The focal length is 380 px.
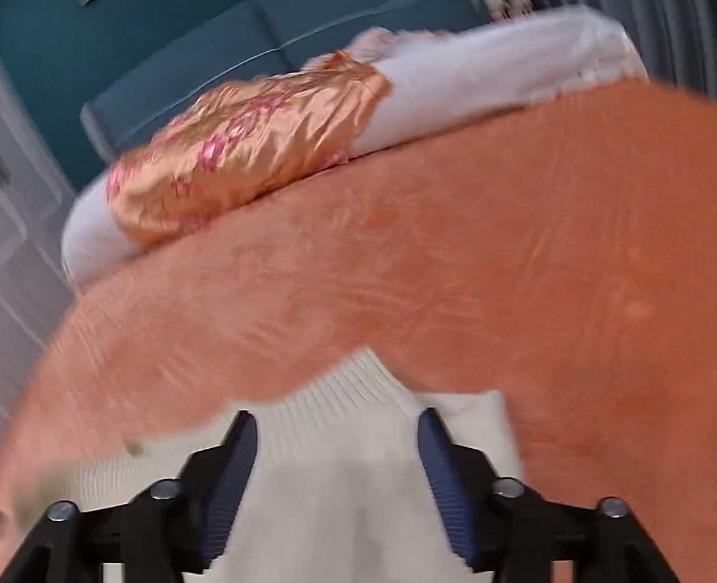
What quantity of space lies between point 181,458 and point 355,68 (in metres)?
0.793

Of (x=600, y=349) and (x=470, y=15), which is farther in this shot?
(x=470, y=15)

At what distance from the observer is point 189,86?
1406mm

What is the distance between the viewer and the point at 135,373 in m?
0.458

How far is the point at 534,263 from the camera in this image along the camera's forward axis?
0.334 metres

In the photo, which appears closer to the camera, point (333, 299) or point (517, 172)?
point (333, 299)

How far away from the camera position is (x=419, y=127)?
711mm

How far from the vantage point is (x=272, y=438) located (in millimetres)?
278

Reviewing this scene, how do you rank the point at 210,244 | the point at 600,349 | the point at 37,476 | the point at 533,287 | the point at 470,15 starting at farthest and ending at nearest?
1. the point at 470,15
2. the point at 210,244
3. the point at 37,476
4. the point at 533,287
5. the point at 600,349

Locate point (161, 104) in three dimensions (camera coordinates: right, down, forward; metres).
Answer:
(-0.890, -0.889, 1.418)

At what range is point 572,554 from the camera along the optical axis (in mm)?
60

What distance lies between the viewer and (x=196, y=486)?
0.246ft

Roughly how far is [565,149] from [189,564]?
629 millimetres

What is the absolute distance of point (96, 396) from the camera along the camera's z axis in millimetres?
458

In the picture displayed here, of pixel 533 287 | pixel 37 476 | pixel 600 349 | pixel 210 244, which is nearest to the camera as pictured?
pixel 600 349

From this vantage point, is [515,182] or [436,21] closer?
[515,182]

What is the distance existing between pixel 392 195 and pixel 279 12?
1.379 m

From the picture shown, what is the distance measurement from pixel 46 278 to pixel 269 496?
72.39 inches

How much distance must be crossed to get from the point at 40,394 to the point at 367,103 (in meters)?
0.906

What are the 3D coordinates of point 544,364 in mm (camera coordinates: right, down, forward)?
(137, 51, 250)

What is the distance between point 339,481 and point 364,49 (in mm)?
1347

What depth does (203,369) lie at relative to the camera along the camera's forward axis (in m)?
0.402

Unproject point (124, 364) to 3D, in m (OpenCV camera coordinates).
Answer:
(-0.359, 0.107, 0.492)
